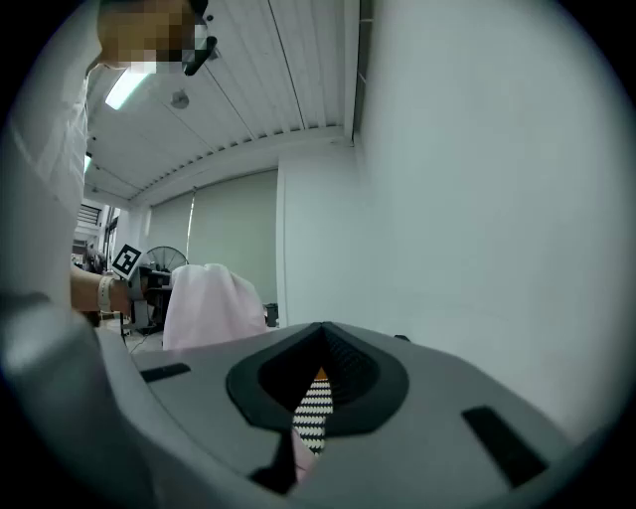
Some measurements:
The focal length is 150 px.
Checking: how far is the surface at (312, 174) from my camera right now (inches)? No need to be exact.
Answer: about 68 in
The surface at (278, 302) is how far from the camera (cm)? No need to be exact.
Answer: about 159 cm
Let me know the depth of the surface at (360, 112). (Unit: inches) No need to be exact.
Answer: about 54 in
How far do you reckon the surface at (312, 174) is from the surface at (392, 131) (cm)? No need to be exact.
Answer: about 112 cm
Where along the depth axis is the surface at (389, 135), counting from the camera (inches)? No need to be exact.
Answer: about 32 in
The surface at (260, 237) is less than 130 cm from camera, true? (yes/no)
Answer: no
